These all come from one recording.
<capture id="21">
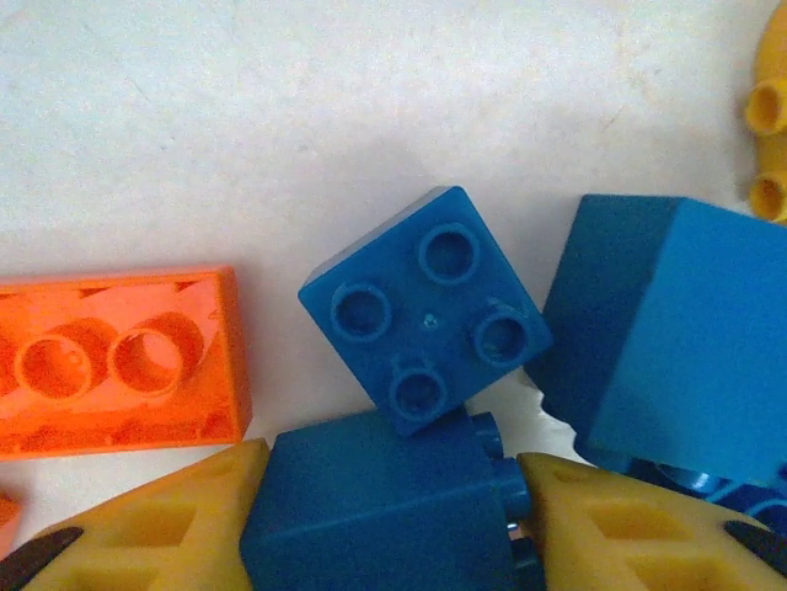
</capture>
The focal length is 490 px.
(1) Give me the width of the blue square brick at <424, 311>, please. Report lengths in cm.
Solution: 3.1 cm.
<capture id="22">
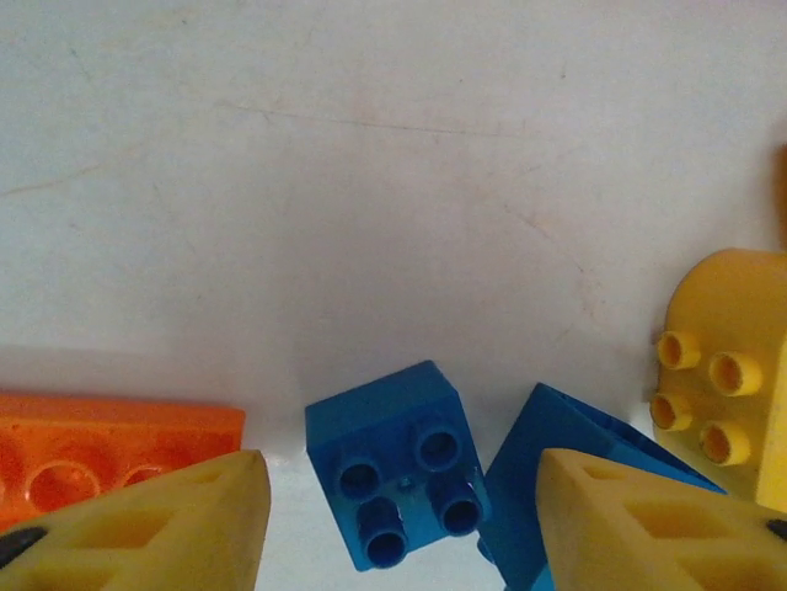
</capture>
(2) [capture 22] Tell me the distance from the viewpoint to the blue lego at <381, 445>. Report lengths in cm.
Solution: 9.7 cm.
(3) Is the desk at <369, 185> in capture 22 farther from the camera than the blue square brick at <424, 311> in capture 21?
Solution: Yes.
